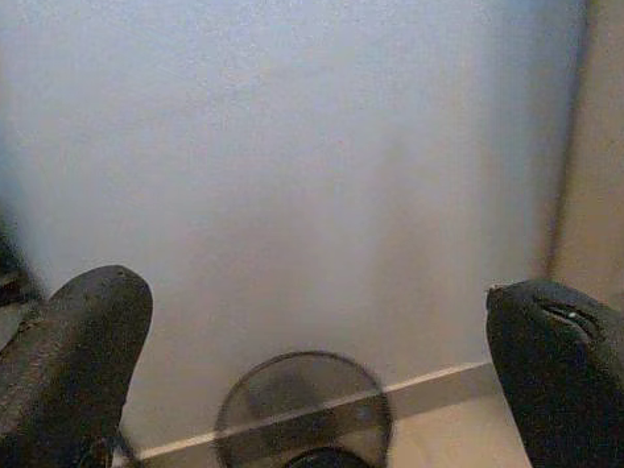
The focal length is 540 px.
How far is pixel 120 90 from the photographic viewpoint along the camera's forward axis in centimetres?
56.7

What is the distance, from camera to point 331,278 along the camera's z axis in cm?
77.9

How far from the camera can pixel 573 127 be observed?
72.5cm

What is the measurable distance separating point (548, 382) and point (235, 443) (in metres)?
0.871

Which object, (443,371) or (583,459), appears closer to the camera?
(583,459)

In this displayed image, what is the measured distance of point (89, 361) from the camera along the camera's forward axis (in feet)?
0.232

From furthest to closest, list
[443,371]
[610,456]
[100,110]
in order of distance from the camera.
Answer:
[443,371], [100,110], [610,456]

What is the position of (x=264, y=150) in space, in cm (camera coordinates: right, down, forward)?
(-5.7, -9.8, 64.5)

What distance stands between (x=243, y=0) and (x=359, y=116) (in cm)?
18.5

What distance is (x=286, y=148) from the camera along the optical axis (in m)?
0.649

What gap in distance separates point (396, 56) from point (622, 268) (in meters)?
0.392

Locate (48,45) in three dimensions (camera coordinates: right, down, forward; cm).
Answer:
(-26.1, -18.7, 52.7)

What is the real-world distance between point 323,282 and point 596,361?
27.98 inches

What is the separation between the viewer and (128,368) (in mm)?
87

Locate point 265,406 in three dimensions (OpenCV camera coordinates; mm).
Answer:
(-77, 288, 890)

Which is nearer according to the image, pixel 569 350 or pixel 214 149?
pixel 569 350

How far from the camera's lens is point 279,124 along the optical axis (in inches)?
24.82

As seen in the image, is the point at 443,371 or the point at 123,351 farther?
the point at 443,371

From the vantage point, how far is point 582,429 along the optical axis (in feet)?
0.243

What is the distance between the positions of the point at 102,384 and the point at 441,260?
765 mm

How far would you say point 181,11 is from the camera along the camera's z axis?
0.542 m

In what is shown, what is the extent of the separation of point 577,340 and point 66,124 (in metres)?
0.595

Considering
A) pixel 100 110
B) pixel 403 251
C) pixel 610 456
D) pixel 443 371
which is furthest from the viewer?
pixel 443 371
